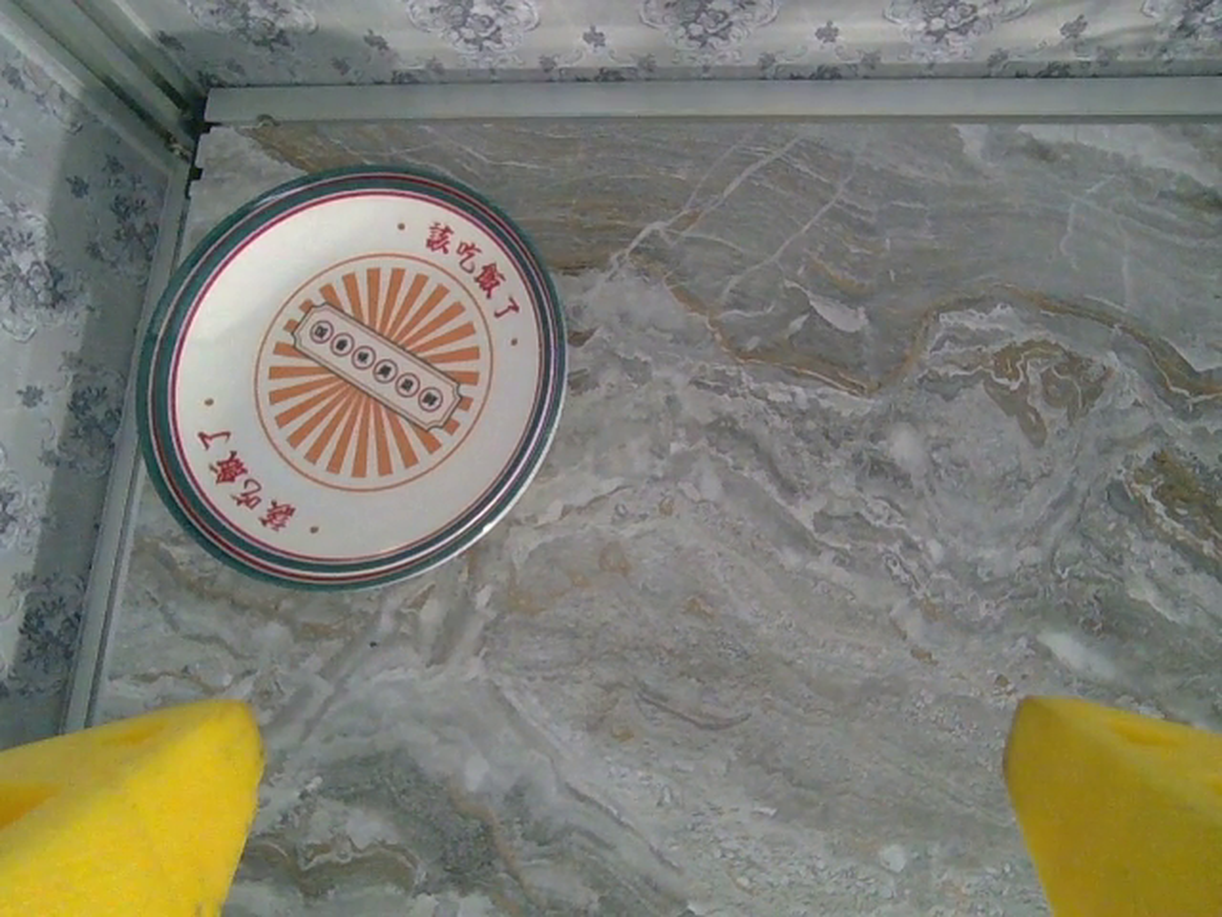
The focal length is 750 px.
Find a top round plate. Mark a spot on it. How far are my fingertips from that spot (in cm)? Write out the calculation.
Where the fingertips would meet: pixel (630, 741), depth ≈ 9.3 cm
Top round plate: pixel (354, 352), depth ≈ 34.2 cm
Forward = object depth - fingertip depth = 34.2 - 9.3 = 24.9 cm
Right of the fingertips ≈ -12.3 cm
Down from the fingertips ≈ -8.4 cm
Distance = sqrt(forward^2 + right^2 + down^2) = sqrt(24.9^2 + (-12.3)^2 + (-8.4)^2) = 29.0 cm
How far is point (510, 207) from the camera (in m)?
0.379
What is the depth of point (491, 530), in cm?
34.6
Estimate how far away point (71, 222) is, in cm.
39.1
